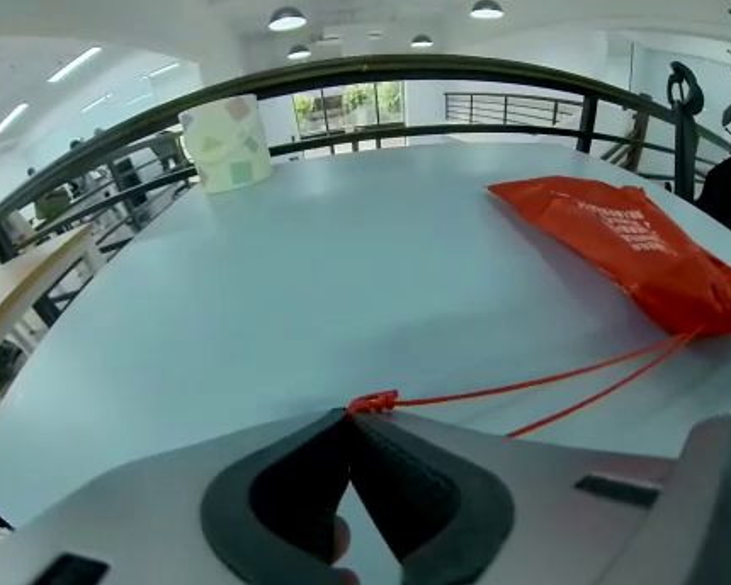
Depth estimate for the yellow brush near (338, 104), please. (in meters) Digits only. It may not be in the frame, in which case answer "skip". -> skip
